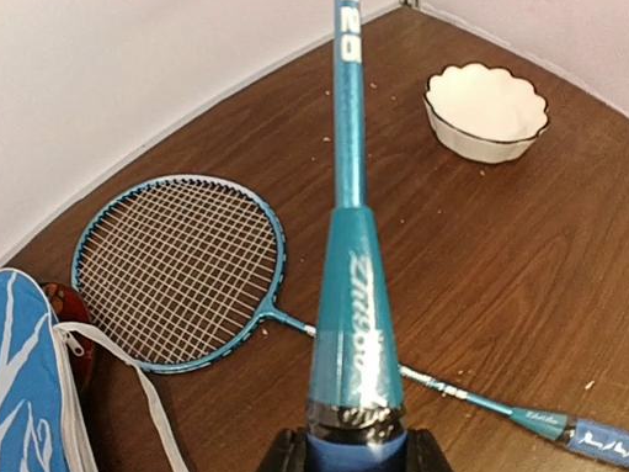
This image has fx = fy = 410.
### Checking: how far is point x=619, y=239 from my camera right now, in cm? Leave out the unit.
33.6

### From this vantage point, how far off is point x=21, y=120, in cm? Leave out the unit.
37.1

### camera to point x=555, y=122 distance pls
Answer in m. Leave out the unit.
0.434

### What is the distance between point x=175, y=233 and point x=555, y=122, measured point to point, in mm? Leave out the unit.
455

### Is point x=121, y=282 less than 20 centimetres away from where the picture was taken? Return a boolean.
false

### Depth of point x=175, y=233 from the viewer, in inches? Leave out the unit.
15.8

